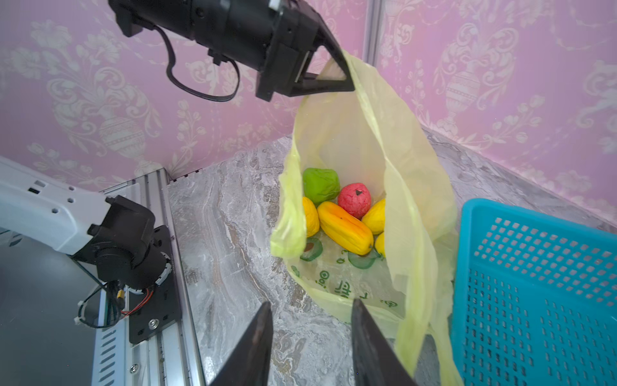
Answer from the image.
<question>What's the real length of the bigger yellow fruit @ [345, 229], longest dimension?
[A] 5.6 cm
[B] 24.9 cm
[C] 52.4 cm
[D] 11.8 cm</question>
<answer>[D]</answer>
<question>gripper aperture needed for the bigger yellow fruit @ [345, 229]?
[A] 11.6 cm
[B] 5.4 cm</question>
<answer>[B]</answer>
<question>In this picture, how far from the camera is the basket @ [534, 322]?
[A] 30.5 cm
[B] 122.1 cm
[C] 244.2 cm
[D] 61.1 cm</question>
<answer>[A]</answer>
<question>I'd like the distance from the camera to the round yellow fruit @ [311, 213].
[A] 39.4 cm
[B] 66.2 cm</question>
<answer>[A]</answer>
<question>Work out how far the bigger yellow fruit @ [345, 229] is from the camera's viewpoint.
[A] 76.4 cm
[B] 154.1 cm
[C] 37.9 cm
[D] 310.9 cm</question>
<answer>[C]</answer>
